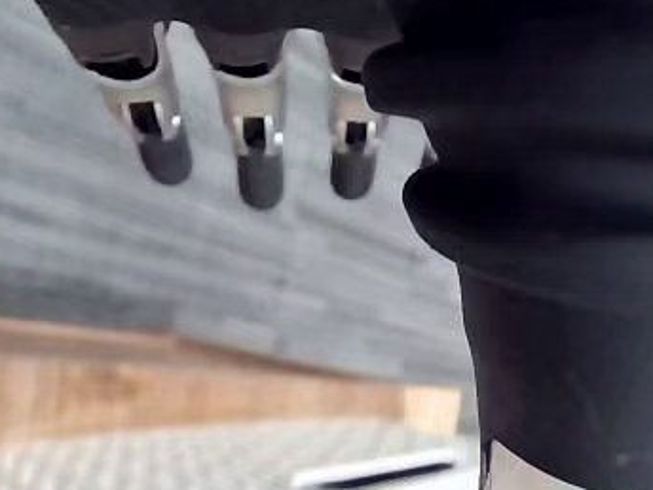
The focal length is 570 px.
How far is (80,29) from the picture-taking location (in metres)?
0.103

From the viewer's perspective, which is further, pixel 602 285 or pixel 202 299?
pixel 202 299

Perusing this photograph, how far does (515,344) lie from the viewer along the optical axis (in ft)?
0.220

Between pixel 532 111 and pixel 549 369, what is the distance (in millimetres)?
27

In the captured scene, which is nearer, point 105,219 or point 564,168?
point 564,168

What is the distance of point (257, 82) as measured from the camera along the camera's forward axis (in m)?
0.137

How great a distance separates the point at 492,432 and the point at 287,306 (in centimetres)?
84.8

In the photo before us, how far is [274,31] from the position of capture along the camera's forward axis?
0.098 m

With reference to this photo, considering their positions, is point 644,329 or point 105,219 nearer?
point 644,329

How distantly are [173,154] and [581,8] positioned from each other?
0.469ft

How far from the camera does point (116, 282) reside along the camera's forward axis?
68.7 centimetres

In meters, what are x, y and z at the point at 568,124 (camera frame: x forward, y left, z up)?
(0.057, -0.023, 0.011)

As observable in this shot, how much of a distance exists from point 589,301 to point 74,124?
2.226 feet

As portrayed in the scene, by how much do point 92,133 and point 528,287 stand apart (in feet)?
2.225

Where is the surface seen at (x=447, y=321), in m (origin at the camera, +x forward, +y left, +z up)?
(1.304, -0.271, -0.177)

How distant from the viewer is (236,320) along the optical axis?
2.728ft

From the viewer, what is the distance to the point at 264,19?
3.65 inches

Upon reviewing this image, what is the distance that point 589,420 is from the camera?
6.0 centimetres

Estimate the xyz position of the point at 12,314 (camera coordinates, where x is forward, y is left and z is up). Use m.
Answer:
(0.593, 0.335, -0.074)

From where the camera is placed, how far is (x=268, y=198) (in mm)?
203
